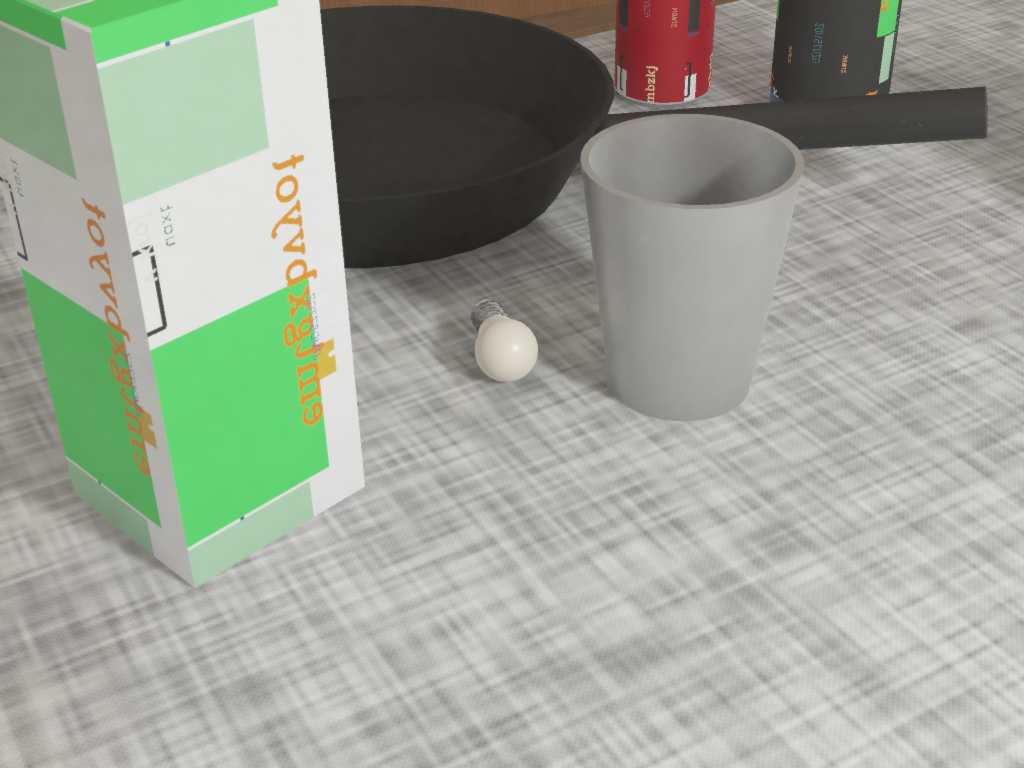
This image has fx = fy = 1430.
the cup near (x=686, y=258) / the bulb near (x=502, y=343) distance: 8.9 cm
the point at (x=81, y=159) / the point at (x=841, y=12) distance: 43.7 cm
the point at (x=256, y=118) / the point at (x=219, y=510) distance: 12.8 cm
